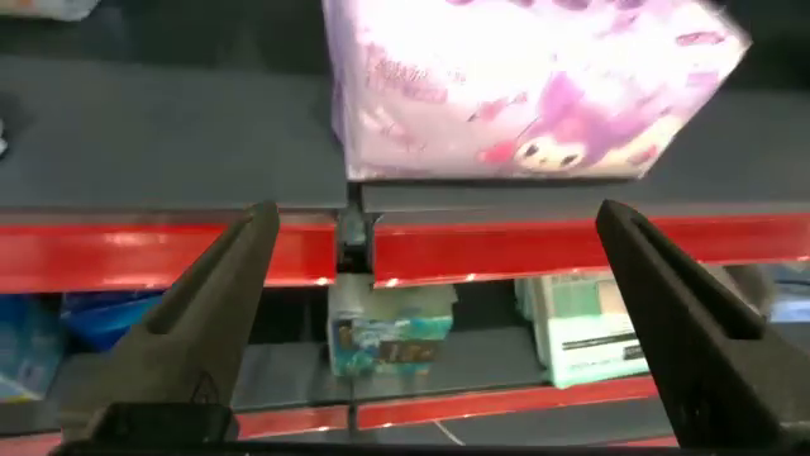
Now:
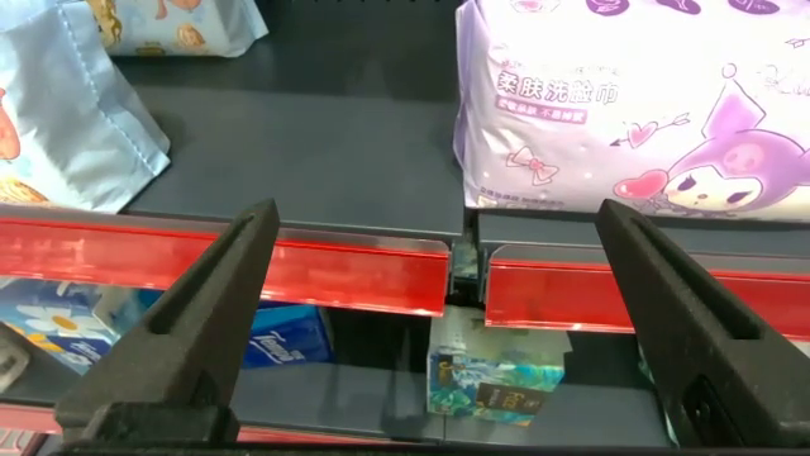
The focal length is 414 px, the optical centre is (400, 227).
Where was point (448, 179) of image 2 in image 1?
[330, 154]
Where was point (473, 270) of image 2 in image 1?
[363, 238]
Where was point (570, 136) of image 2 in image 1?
[433, 113]
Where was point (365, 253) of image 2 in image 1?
hidden
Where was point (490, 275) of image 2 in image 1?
[375, 242]
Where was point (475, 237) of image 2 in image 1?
[360, 208]
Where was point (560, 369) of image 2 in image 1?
[448, 318]
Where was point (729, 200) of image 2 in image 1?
[563, 163]
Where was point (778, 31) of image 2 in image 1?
[588, 25]
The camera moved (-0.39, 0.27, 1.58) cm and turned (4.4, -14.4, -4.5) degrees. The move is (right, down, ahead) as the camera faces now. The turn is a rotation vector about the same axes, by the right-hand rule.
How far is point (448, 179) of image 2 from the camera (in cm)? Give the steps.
Same point in image 1: (330, 154)
Lens distortion: small
Corrected for the turn = (330, 154) rotated by (-4.4, 14.4, 4.5) degrees = (440, 186)
Disparity in x = 440 − 448 = -8 px, too small to triangulate
Depth ≈ 25.4 cm
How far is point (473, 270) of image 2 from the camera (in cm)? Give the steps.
Same point in image 1: (363, 238)
Lens distortion: small
Corrected for the turn = (363, 238) rotated by (-4.4, 14.4, 4.5) degrees = (466, 271)
Disparity in x = 466 − 473 = -7 px, too small to triangulate
Depth ≈ 24.2 cm
